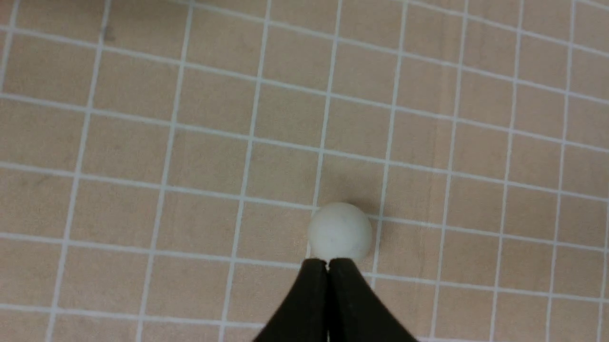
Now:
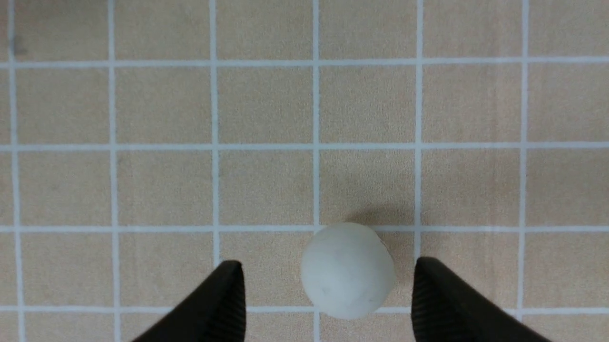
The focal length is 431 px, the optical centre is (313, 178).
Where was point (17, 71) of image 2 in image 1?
[104, 52]
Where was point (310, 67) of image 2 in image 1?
[324, 96]
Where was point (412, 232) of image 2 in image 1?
[376, 220]
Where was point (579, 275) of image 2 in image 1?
[474, 262]
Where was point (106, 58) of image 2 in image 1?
[179, 58]
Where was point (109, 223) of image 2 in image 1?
[159, 182]
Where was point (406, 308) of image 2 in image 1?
[367, 273]
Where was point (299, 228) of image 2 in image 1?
[302, 206]
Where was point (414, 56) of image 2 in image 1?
[390, 103]
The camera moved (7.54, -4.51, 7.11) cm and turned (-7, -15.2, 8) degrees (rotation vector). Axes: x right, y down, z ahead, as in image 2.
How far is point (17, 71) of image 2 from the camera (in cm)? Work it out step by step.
Same point in image 1: (104, 52)
Lens distortion: small
With the camera's turn undone = (104, 52) rotated by (7, 15.2, -8) degrees = (209, 29)
Disparity in x = 209 − 17 = 192 px
Pixels from centre = 209 − 313 = -104 px
Depth = (focal length × move right − pixels from centre × move ahead) ÷ disparity = (431 × 7.54 − (-104) × 7.11) ÷ 192 = (3249.74 − (-739.44)) ÷ 192 = 3989.18 ÷ 192 = 20.8 cm
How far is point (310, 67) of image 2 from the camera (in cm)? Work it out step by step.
Same point in image 1: (324, 96)
Lens distortion: small
With the camera's turn undone = (324, 96) rotated by (7, 15.2, -8) degrees = (427, 26)
Disparity in x = 427 − 310 = 117 px
Pixels from centre = 427 − 313 = 114 px
Depth = (focal length × move right − pixels from centre × move ahead) ÷ disparity = (431 × 7.54 − 114 × 7.11) ÷ 117 = (3249.74 − 810.54) ÷ 117 = 2439.2 ÷ 117 = 20.8 cm
